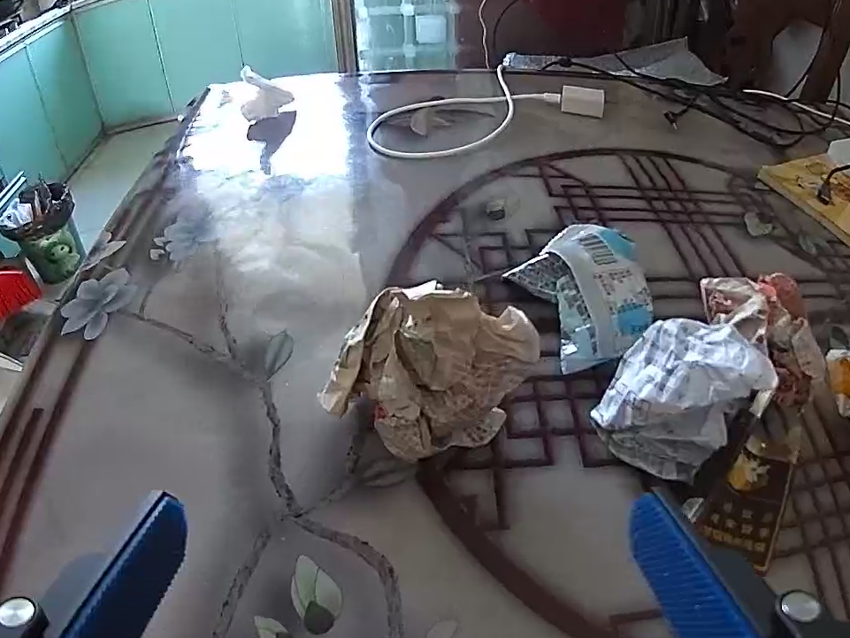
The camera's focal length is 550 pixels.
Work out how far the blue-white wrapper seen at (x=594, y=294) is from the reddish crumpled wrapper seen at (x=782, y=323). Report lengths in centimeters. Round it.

10

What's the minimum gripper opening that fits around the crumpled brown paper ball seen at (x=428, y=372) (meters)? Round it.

0.07

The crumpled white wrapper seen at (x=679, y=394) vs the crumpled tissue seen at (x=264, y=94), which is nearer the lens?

crumpled white wrapper

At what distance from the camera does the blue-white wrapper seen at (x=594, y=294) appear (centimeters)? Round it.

27

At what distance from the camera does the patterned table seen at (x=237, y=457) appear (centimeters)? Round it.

24

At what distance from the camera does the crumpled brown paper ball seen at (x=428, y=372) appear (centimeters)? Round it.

21

